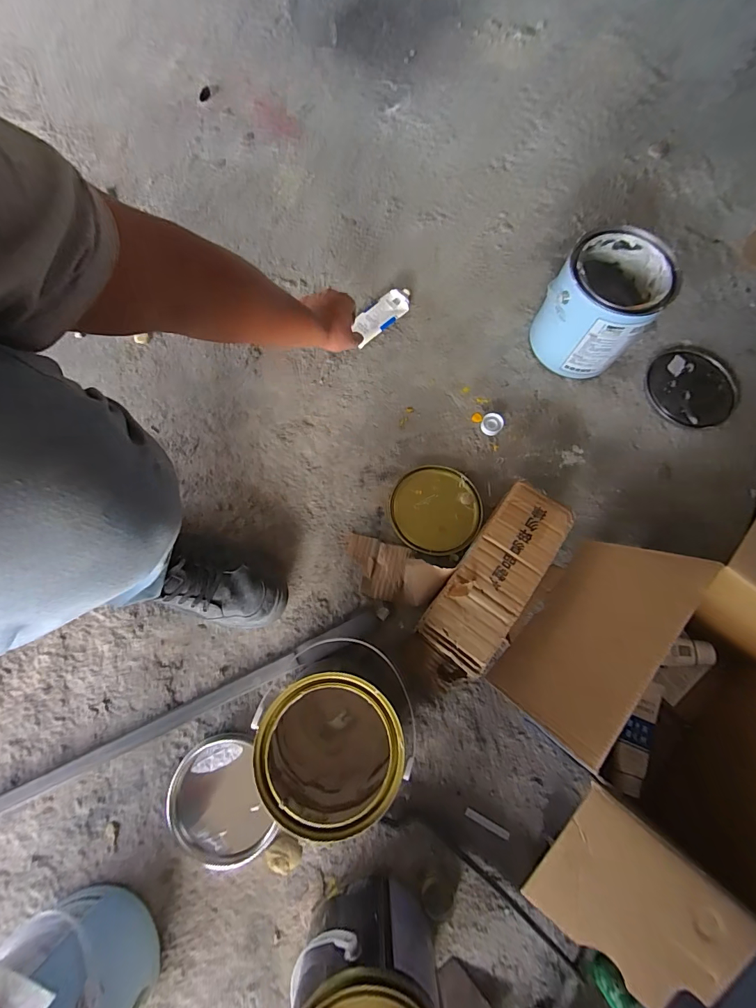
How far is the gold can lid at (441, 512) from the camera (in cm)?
63.7
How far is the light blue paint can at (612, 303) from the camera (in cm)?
65.5
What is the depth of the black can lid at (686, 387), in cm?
70.1
